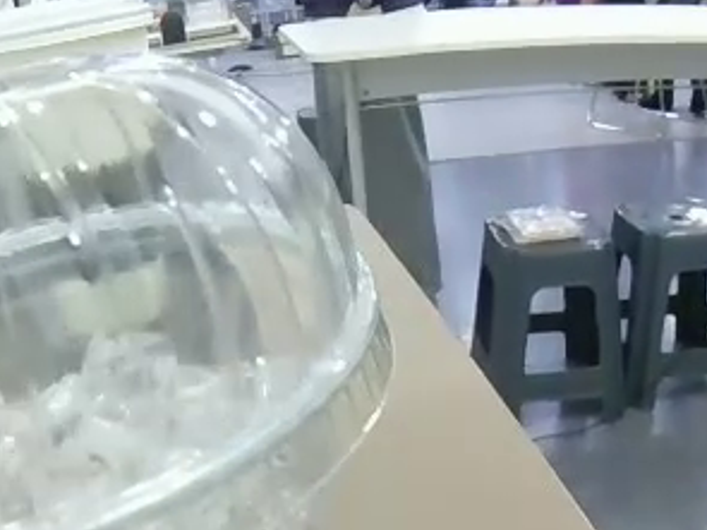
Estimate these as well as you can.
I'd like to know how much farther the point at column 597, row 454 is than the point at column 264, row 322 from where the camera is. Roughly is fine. 1697mm
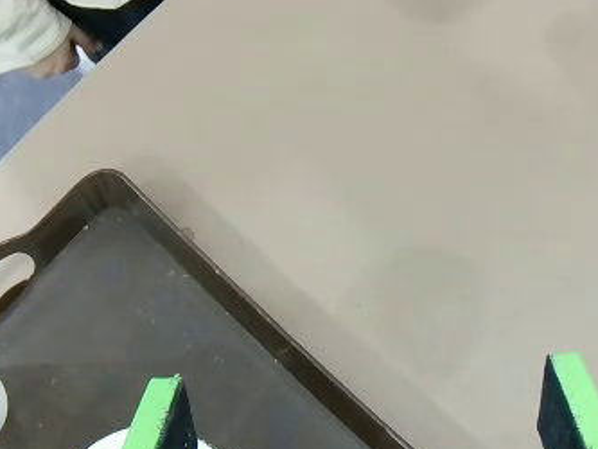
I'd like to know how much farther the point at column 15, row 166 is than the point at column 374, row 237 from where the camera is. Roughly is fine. 75mm
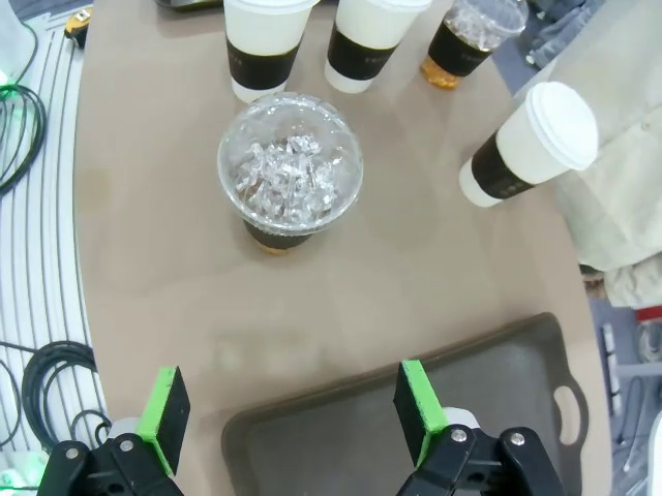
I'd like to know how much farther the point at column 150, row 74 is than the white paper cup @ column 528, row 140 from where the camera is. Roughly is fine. 78mm
